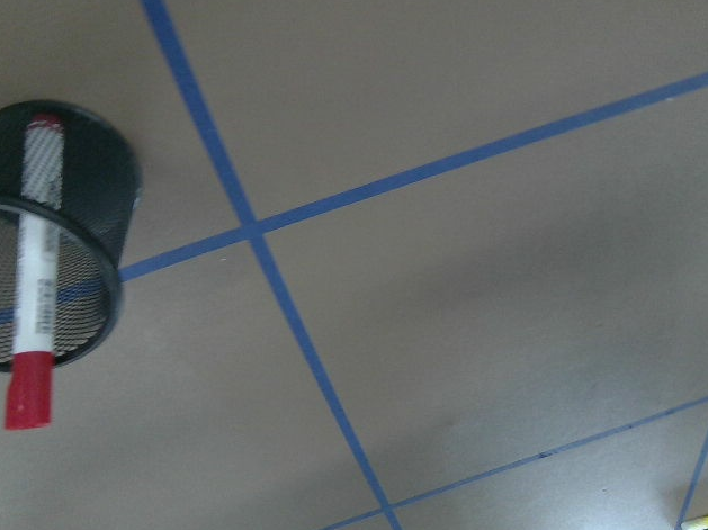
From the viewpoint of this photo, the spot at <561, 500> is 64.9 cm away.
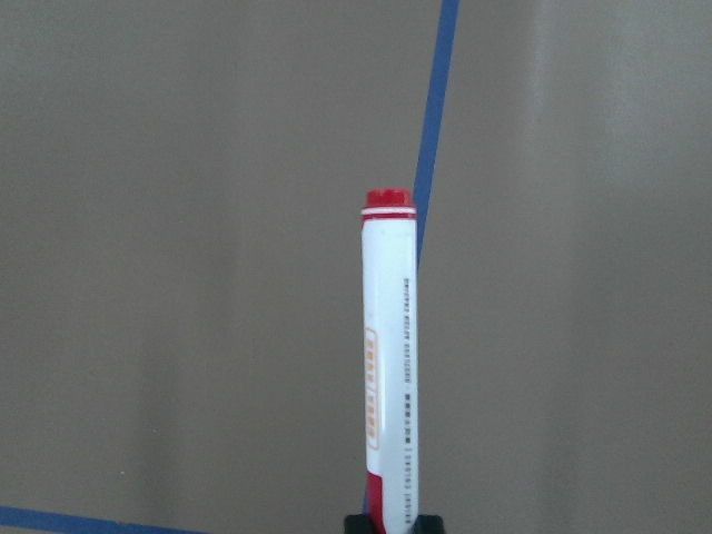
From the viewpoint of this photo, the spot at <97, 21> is 28.6 cm away.
